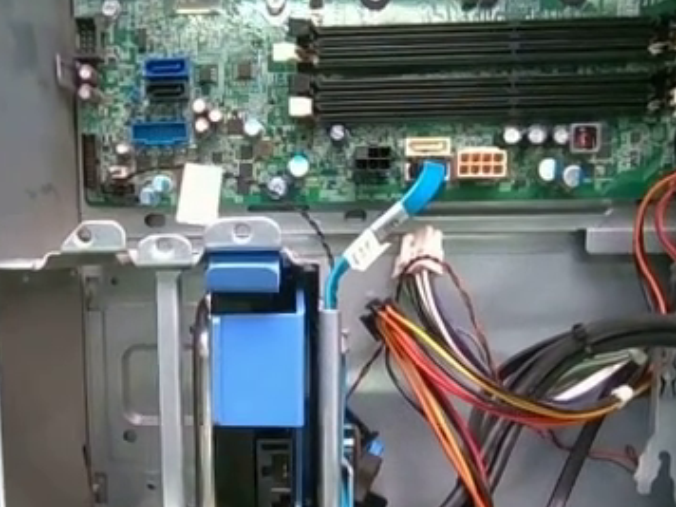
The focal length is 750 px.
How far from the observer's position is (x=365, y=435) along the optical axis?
1.064ft

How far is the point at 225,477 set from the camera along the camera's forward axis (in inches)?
6.92

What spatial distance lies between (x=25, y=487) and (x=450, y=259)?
0.192 meters

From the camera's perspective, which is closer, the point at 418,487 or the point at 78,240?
the point at 78,240

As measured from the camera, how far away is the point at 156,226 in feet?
1.040

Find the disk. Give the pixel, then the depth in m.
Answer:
(253, 375), 0.171 m

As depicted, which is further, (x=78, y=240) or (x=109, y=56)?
(x=109, y=56)

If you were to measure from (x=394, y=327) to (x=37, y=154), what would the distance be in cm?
14.3

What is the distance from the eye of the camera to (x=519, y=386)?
0.276 m

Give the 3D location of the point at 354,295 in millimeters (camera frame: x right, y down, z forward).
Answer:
(6, 18, 326)

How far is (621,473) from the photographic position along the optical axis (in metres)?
0.335

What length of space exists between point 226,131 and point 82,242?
14.8 centimetres

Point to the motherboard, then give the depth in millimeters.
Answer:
(386, 29), 310 millimeters

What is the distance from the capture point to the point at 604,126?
31.8 cm

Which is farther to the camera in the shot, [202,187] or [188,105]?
[188,105]

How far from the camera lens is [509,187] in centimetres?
31.8

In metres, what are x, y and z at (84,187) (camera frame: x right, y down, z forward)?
(-0.106, -0.028, 0.308)

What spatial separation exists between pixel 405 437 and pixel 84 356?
14.6 centimetres

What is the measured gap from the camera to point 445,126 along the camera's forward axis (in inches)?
12.39
